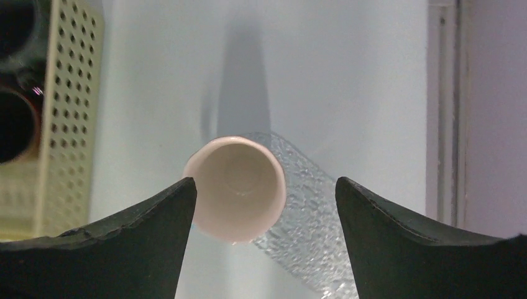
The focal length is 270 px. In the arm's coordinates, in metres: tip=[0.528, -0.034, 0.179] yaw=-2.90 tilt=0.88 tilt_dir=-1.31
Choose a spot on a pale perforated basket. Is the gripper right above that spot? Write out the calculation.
Pale perforated basket: pixel (45, 185)
Spot straight below the gripper: (268, 164)
Error right in the picture ≈ -0.200 m
Error up in the picture ≈ -0.015 m
Picture right, in the arm's axes = (cos(yaw), sin(yaw)) = (cos(-2.90), sin(-2.90)) = (-0.971, -0.239)
Picture up, in the arm's axes = (-sin(yaw), cos(yaw)) = (0.239, -0.971)
Move = error right × picture right + error up × picture up = -0.200 × (-0.971, -0.239) + (-0.015) × (0.239, -0.971) = (0.191, 0.062) m
New position = tip + move = (0.528, -0.034) + (0.191, 0.062) = (0.719, 0.028) m
Length of the move = √(0.191² + 0.062²) = 0.201 m
Lined up (within 0.02 m)? 0.201 ≥ 0.02, so no
